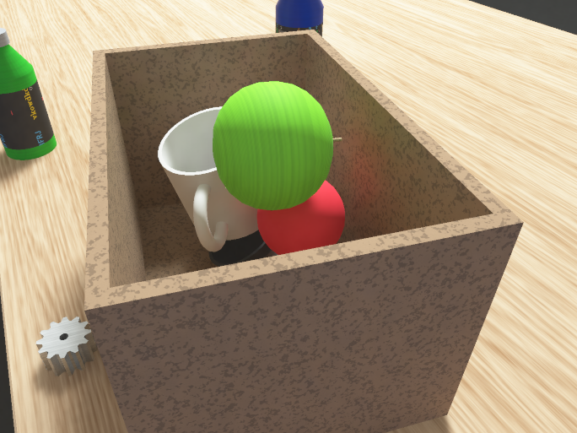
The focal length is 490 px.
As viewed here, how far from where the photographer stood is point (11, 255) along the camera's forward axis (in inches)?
18.05

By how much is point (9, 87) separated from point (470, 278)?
52.5 centimetres

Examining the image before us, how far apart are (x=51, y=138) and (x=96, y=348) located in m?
0.34

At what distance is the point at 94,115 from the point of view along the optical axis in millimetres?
319

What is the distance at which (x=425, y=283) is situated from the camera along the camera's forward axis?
0.798ft

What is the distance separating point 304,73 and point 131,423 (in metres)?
0.35

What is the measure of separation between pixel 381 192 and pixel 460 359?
0.408 ft

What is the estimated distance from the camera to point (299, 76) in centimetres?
47.5

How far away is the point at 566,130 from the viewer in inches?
26.25

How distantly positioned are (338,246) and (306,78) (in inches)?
11.55

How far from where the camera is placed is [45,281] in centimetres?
43.3

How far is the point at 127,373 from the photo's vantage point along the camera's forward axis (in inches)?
8.62

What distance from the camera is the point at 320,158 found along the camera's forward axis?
0.29m

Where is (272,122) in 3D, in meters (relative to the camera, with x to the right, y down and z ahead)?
(-0.009, -0.053, 0.278)

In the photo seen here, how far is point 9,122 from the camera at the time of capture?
560mm

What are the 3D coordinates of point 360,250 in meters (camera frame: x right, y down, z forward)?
(0.032, 0.015, 0.219)

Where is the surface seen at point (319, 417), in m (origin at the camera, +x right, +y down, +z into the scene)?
(0.018, 0.119, 0.293)
